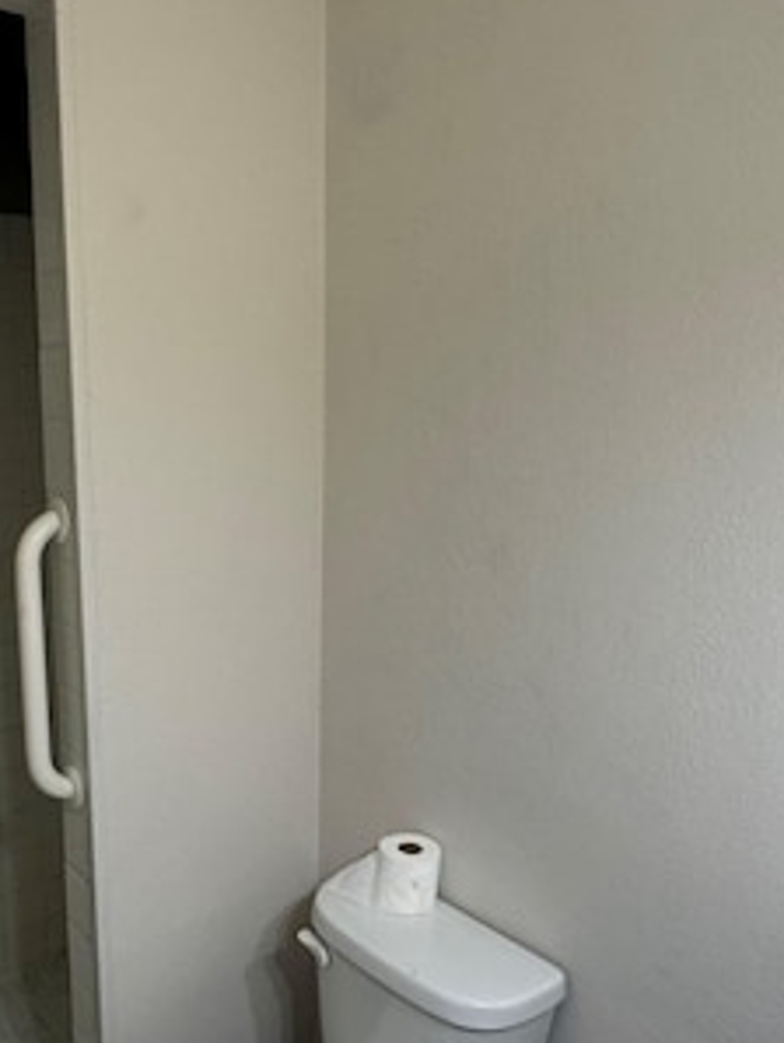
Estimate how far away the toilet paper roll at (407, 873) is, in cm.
137.1
